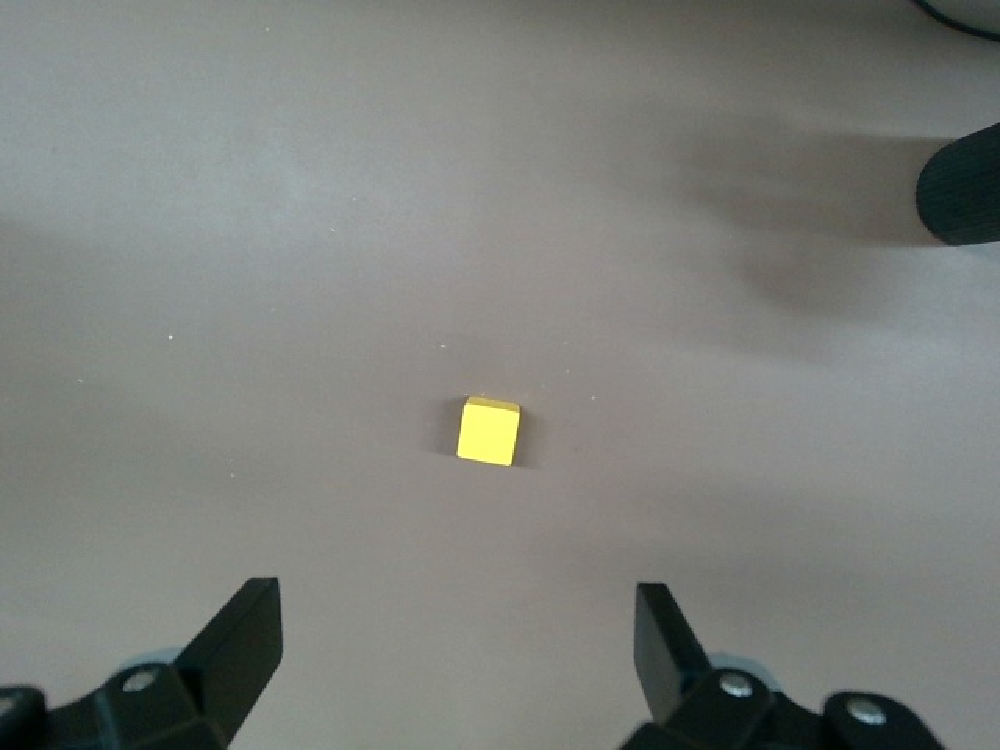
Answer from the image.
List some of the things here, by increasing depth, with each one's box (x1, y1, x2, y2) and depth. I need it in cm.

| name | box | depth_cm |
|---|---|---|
| black cylinder | [916, 125, 1000, 245] | 49.0 |
| yellow cube | [456, 397, 520, 466] | 53.5 |

